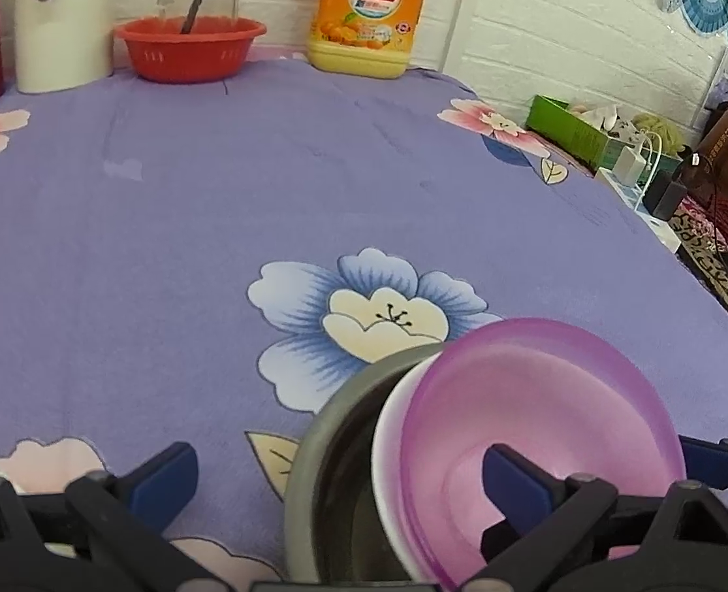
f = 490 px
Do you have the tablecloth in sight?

Yep

